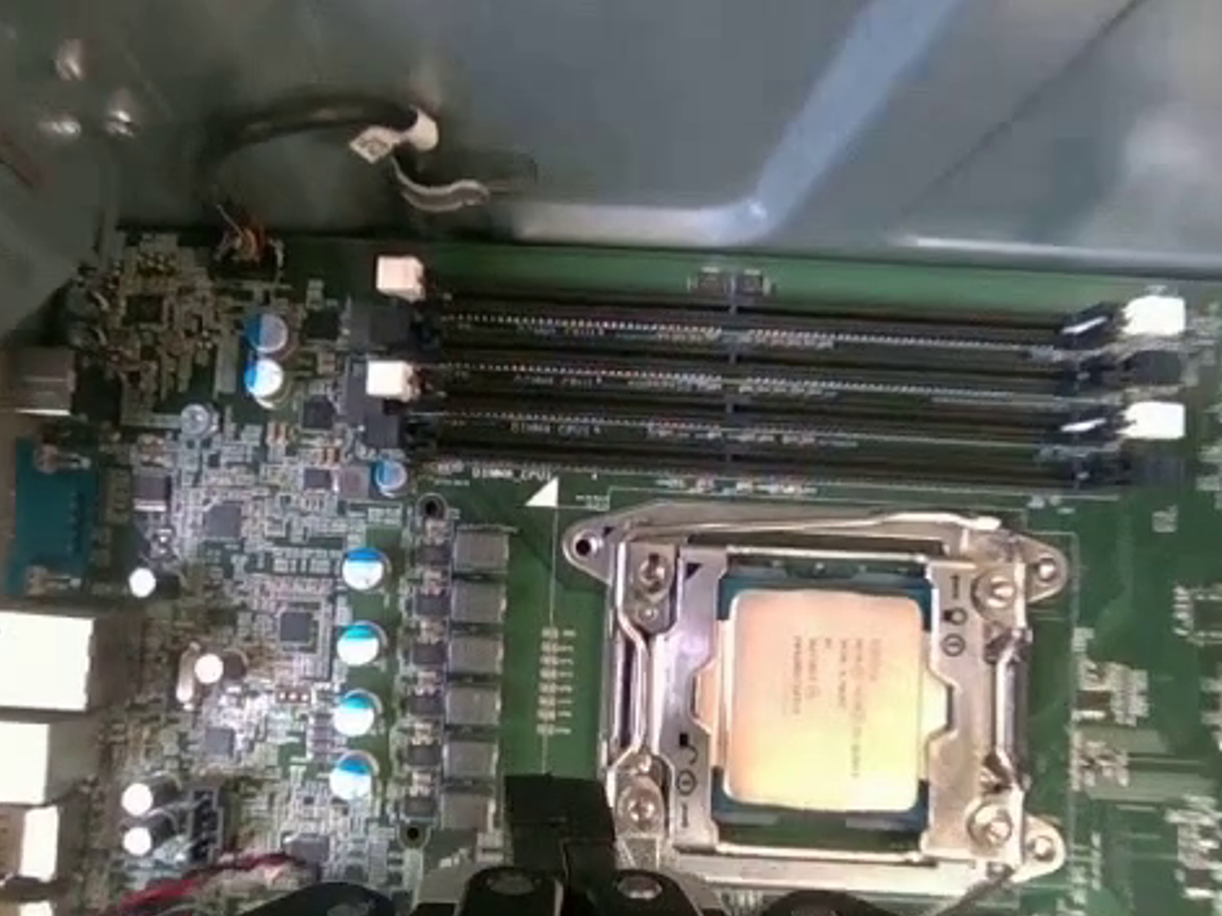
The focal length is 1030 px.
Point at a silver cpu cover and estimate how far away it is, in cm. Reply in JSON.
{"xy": [826, 696], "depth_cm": 19.9}
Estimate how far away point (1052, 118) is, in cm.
15.1
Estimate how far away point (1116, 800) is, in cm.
20.4
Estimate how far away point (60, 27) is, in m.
0.138
